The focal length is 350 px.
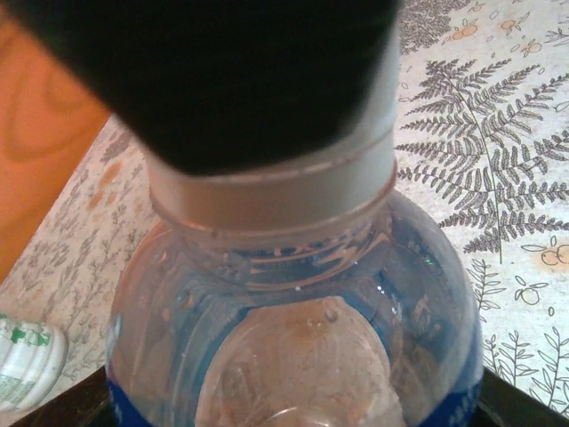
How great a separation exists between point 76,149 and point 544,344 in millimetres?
656

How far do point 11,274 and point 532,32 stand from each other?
1.917ft

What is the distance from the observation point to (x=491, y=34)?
234 mm

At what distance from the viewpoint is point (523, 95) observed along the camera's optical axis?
0.195 m

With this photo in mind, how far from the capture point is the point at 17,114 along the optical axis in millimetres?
514

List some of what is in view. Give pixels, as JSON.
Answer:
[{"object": "bottle", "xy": [292, 338]}]

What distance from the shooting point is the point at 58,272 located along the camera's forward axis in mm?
373

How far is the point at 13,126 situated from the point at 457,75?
589mm

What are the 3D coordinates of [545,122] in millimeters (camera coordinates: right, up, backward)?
(136, 47, -180)

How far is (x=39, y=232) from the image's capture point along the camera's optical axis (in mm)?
465

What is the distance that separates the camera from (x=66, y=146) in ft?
1.864

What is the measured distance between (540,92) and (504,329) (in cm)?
13.5

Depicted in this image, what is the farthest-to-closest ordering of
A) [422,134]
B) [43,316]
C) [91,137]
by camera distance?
[91,137] > [43,316] > [422,134]

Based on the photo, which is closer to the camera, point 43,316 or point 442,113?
point 442,113

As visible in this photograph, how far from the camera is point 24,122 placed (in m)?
0.521

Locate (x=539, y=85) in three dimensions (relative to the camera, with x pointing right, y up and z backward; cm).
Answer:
(14.3, 7.2, -19.3)

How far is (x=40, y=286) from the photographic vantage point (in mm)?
378

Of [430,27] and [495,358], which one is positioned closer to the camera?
[495,358]
